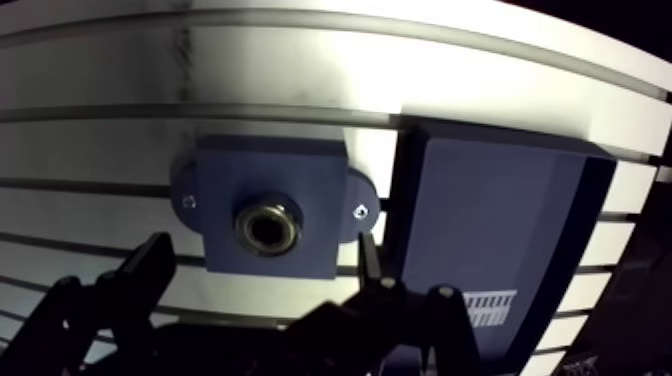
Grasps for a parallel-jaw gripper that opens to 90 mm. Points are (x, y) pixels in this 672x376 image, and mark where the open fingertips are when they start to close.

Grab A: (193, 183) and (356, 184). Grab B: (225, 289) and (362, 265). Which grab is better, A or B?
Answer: A

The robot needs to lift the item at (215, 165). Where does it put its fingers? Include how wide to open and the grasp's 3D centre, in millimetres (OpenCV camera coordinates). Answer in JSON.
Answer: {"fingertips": [[194, 199], [354, 208]], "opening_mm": 90, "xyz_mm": [-32, 3, 210]}

